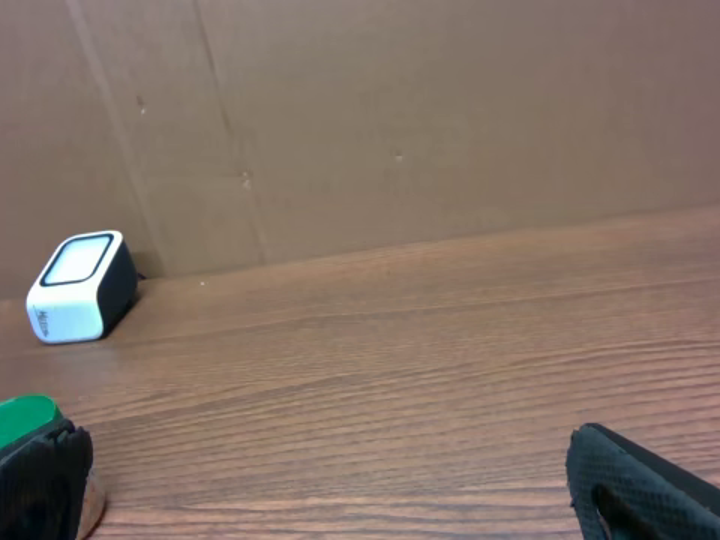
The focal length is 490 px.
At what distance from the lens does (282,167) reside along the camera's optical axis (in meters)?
0.59

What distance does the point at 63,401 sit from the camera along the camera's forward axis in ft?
1.43

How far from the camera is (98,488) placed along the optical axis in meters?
0.33

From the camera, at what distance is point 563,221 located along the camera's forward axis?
0.61 metres

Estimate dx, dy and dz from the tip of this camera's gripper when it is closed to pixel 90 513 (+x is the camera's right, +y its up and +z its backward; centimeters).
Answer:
(-17.0, -12.4, -21.1)

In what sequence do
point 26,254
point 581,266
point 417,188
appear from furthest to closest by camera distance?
1. point 26,254
2. point 417,188
3. point 581,266

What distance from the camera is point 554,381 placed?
365mm

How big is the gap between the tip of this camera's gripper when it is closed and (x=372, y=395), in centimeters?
29.3

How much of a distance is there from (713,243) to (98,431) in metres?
0.61

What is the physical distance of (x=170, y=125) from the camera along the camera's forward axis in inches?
22.56

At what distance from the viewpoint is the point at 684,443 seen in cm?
30.0

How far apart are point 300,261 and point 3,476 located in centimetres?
57.0

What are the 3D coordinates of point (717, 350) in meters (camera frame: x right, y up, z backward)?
(0.263, -0.059, -0.368)

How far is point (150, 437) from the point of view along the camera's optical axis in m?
0.38

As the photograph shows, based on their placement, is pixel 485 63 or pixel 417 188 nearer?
pixel 485 63

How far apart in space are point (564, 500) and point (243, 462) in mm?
206

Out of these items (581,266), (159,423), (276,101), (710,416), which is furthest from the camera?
(276,101)

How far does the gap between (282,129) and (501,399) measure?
0.39 meters

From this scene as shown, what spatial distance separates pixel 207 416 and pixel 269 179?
0.31m

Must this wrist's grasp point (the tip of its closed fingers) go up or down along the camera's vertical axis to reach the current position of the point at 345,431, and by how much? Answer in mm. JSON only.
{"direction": "down", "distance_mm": 82}

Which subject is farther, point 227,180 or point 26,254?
point 26,254

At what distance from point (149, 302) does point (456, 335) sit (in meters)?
0.39

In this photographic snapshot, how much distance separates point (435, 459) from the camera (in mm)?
317

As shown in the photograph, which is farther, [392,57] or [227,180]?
[227,180]

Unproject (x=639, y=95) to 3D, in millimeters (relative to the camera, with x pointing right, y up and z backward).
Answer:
(306, 191, -542)

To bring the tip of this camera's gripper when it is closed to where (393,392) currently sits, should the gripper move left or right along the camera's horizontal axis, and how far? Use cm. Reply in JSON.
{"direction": "right", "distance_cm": 3.0}

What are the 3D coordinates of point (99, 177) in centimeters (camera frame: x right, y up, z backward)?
(-33.5, 11.9, -60.8)
